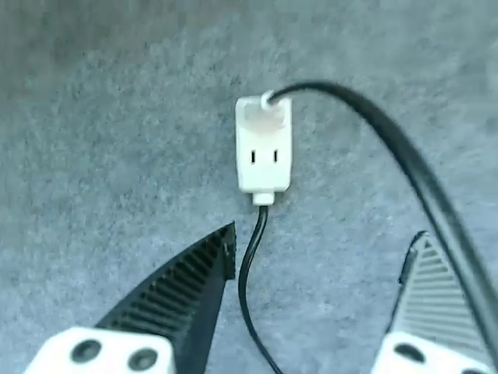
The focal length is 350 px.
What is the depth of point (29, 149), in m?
0.24
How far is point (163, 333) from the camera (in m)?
0.08
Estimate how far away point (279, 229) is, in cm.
20.3
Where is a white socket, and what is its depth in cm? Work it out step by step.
Position in the image: (264, 149)
Endpoints: (236, 148), (292, 148)
Size in pixels = 292 - 236 = 56 px
Actual size ~ 2.8 cm
Depth = focal length * actual size / size in pixels = 350 * 2.8 / 56 = 17.5 cm
